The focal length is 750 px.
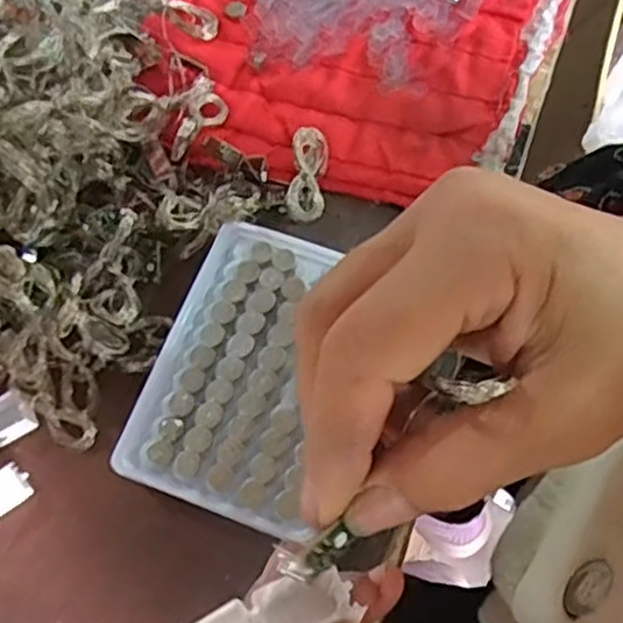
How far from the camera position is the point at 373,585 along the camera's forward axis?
0.681ft

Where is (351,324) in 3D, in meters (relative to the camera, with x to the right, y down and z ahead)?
(0.009, 0.003, 0.168)

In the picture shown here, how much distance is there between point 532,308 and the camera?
17.1 cm

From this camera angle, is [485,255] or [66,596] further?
[66,596]

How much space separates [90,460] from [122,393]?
3.5cm

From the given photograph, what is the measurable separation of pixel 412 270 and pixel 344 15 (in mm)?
302

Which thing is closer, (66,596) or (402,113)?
(66,596)

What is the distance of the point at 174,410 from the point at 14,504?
86 mm

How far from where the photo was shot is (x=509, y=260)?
167 millimetres

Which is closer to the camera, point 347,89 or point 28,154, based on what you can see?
point 28,154

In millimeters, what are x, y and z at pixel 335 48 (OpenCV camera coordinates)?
(14, -146, 420)

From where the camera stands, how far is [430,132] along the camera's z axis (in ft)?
1.316

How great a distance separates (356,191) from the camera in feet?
1.291

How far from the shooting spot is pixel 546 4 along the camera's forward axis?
42.6 centimetres

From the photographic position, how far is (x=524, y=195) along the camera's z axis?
0.573 ft

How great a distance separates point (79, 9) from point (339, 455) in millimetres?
321

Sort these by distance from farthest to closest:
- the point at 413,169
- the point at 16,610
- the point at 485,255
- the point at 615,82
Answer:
the point at 615,82 → the point at 413,169 → the point at 16,610 → the point at 485,255

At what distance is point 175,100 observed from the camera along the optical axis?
15.69 inches

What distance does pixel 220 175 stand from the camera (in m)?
0.393

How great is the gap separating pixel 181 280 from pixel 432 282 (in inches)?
8.93

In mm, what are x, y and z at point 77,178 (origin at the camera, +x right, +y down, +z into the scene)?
(-113, -64, 370)

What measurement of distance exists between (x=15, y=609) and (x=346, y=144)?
0.893 ft

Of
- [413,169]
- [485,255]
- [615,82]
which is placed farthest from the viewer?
[615,82]
